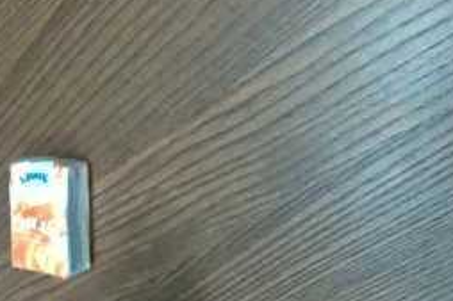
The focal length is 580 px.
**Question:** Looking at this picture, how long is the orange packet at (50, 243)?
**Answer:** 7.6 centimeters

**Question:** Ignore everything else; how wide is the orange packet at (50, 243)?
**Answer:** 5.4 centimeters

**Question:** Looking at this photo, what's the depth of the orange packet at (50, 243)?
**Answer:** 38.1 centimeters

